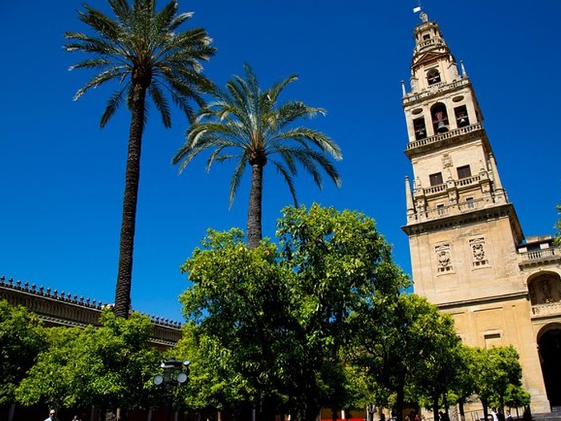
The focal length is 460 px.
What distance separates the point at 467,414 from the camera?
1195 inches

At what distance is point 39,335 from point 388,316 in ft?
47.4

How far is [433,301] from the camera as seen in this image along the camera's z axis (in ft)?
111

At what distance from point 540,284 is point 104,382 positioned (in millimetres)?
30455

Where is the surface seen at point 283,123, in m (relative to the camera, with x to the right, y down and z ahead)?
(0.14, -3.68, 19.29)

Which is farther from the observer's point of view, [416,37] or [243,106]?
[416,37]

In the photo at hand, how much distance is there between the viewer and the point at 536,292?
106ft

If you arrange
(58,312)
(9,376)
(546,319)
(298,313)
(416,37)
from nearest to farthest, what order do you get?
1. (298,313)
2. (9,376)
3. (58,312)
4. (546,319)
5. (416,37)

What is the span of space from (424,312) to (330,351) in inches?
328

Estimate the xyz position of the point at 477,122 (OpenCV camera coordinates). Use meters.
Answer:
(16.48, -7.36, 37.68)

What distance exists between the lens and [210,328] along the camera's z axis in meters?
12.8

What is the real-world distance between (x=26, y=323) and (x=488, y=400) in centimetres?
2415

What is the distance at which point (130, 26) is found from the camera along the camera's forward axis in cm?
1729

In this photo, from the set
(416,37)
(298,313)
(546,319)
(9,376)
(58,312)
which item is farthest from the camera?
(416,37)

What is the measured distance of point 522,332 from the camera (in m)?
30.5

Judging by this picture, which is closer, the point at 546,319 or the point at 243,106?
the point at 243,106

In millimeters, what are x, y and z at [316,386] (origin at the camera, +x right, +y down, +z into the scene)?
(1116, 5426, 14023)

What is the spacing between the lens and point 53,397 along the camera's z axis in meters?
15.5

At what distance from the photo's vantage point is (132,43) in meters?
17.1

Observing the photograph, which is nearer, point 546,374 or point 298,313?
point 298,313

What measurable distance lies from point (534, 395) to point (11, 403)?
29.9 meters

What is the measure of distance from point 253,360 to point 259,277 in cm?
222

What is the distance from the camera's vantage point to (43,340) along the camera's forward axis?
1926 cm
